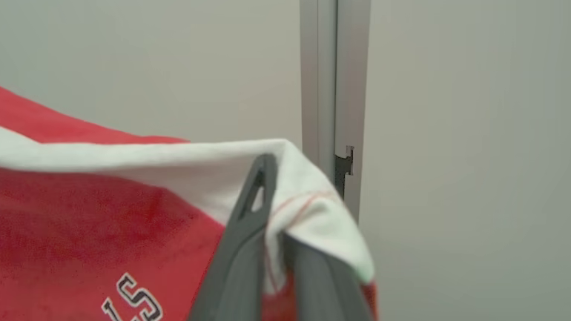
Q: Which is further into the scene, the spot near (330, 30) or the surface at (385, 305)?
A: The surface at (385, 305) is deeper.
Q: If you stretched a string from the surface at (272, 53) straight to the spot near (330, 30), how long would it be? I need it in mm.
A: My estimate is 65 mm.
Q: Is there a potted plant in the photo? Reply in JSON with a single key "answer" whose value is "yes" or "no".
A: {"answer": "no"}
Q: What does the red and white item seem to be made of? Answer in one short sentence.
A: It seems to be made of fabric.
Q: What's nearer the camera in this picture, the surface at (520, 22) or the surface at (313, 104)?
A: That's the surface at (520, 22).
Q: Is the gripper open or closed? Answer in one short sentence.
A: The gripper is closed on some material.
